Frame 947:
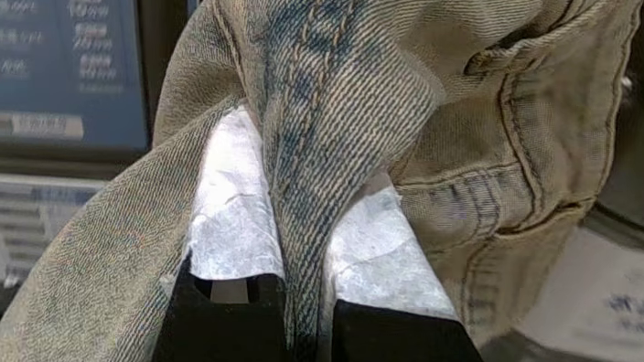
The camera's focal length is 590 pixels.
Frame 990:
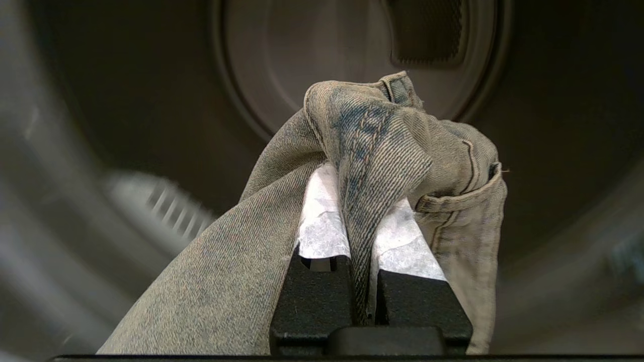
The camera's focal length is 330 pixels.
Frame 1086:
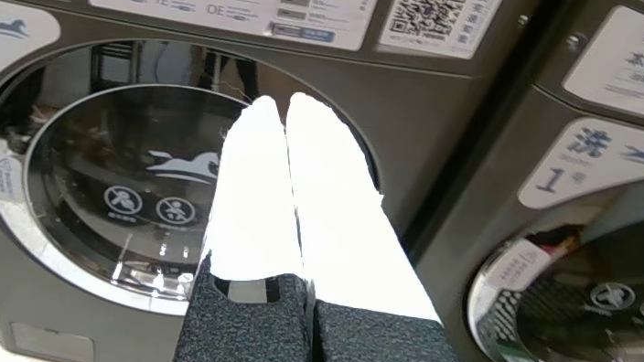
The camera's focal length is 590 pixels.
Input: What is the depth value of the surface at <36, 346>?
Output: around 43.6 inches
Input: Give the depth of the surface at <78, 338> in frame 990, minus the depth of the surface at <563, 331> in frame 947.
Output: -5.8 inches
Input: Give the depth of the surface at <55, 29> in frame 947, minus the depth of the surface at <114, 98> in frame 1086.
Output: -17.6 inches
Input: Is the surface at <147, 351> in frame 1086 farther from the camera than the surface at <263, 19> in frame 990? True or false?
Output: true
